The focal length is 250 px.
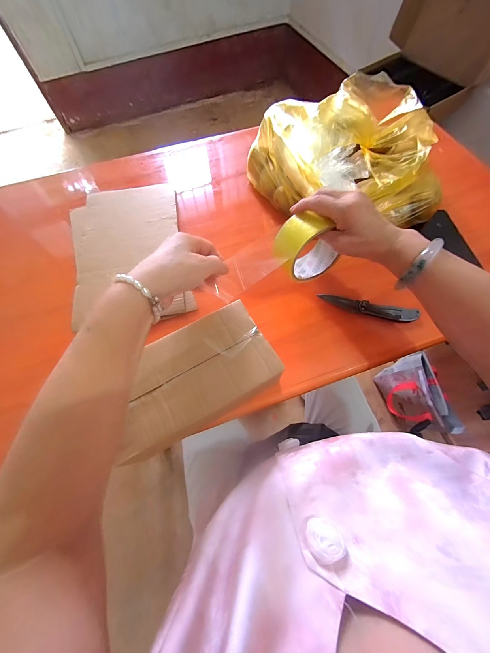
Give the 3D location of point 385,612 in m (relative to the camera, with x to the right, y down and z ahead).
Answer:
(0.092, 0.188, 0.162)

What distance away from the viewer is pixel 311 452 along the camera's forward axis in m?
0.256

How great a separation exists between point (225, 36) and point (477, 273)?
2499 millimetres

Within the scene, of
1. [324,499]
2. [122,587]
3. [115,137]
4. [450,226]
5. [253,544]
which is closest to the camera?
[253,544]

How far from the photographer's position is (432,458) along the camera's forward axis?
0.744ft

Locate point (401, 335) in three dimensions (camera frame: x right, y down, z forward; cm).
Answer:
(24.3, 1.4, 38.5)

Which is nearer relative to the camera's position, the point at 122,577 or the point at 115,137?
the point at 122,577

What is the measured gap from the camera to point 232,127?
1.824 m

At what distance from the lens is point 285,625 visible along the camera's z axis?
16.1 cm

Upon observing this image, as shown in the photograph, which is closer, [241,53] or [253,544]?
[253,544]

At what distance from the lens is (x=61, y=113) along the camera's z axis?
1680 mm

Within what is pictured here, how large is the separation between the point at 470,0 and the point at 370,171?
1.235 meters

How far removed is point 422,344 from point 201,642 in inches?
15.79

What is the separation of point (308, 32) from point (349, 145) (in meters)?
2.079

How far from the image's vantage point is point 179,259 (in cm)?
23.4

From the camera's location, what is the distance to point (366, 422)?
1.619 feet

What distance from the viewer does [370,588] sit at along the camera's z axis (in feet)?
0.569

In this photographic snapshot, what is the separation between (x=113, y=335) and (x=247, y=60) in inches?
102.88

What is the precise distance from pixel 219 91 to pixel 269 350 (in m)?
2.535

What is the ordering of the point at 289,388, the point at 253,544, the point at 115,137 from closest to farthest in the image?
1. the point at 253,544
2. the point at 289,388
3. the point at 115,137

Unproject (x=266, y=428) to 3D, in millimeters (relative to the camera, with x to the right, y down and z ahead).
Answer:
(83, 394, 954)

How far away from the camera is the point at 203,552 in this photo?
0.188 metres

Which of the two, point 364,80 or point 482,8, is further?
point 482,8
